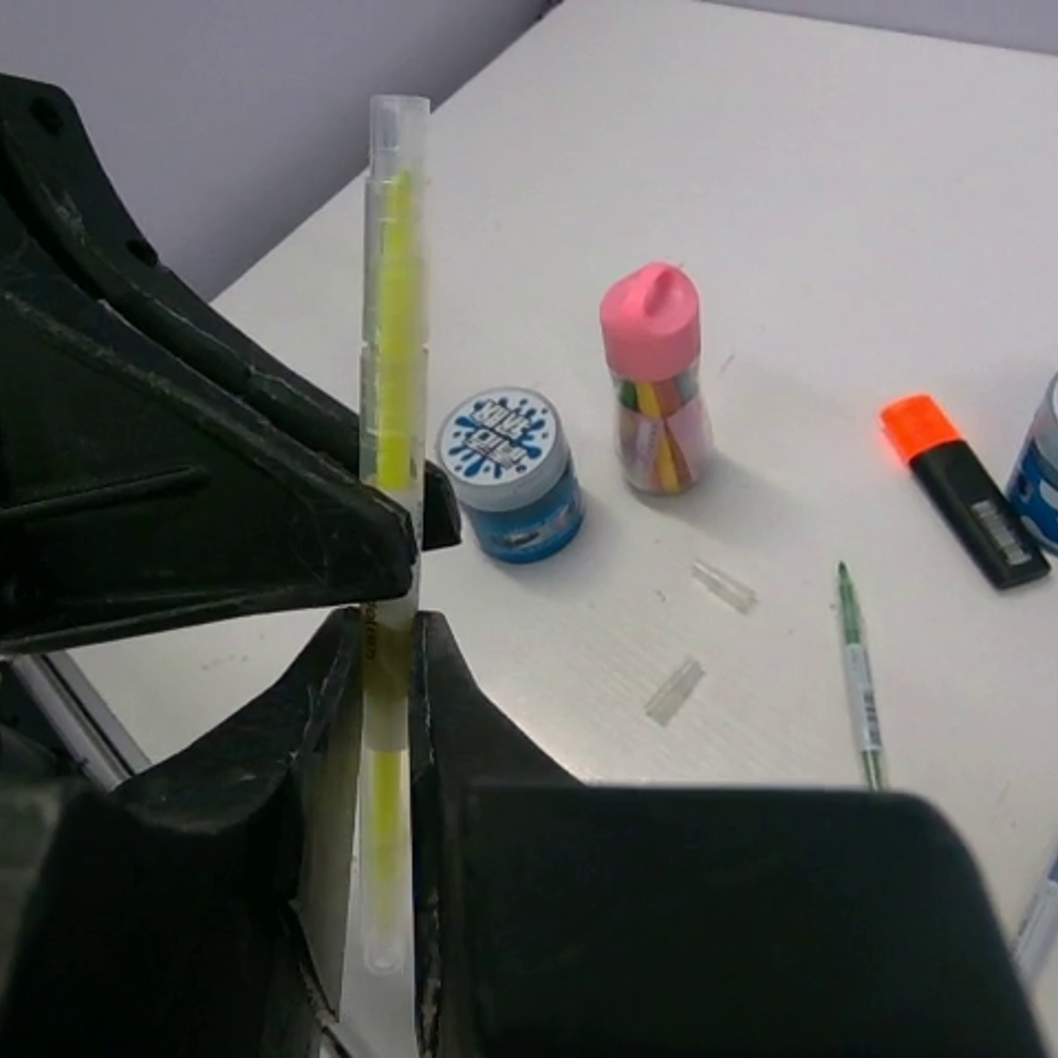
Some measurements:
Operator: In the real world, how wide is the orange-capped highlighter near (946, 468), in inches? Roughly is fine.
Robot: around 1 in
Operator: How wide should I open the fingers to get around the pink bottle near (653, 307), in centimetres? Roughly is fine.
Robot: around 4 cm
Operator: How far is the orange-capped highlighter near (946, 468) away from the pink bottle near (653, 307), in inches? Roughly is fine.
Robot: around 7 in
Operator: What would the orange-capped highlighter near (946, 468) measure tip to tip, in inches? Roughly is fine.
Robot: around 4 in
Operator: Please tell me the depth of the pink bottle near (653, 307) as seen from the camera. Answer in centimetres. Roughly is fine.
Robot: around 36 cm
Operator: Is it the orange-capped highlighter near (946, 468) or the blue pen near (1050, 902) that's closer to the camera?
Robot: the blue pen
